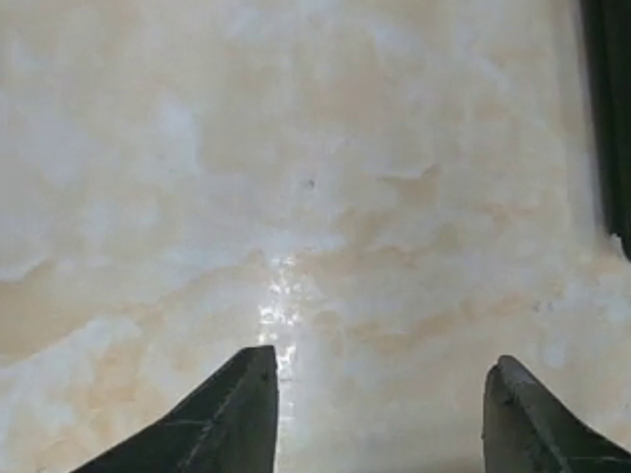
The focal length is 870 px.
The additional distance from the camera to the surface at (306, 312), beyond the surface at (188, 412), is 20.4 cm.
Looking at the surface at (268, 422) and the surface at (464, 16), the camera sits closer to the surface at (268, 422).
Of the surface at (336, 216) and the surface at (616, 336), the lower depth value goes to the surface at (336, 216).
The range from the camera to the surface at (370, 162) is 32.6 cm.
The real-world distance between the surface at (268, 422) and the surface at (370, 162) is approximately 20.3 cm.
